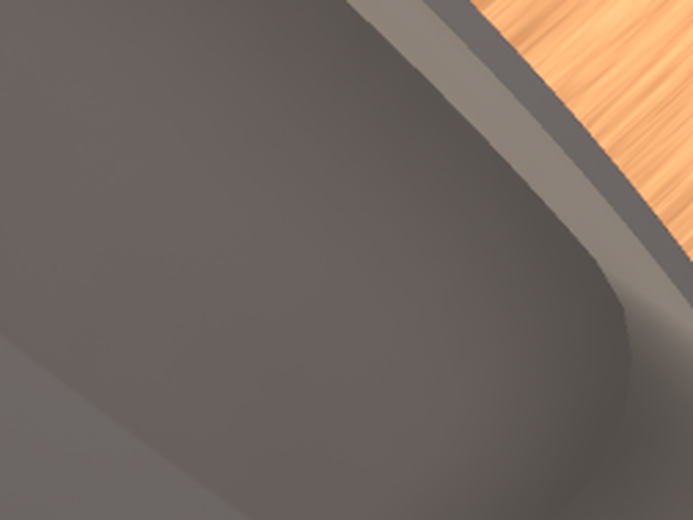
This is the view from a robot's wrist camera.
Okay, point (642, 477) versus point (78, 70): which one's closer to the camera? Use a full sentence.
Looking at point (642, 477) and point (78, 70), the camera sits closer to point (78, 70).

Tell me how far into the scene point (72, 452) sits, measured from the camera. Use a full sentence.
The z-distance from the camera to point (72, 452) is 0.154 meters.

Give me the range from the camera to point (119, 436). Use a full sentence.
In camera coordinates, point (119, 436) has a depth of 0.155 meters.

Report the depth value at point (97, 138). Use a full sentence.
Measured from the camera, point (97, 138) is 0.138 meters away.

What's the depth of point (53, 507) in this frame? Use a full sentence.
The z-distance from the camera to point (53, 507) is 0.156 meters.

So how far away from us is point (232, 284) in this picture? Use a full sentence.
Looking through the camera, point (232, 284) is about 0.151 meters away.

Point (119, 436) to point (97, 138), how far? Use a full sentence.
The distance separating point (119, 436) and point (97, 138) is roughly 0.055 meters.

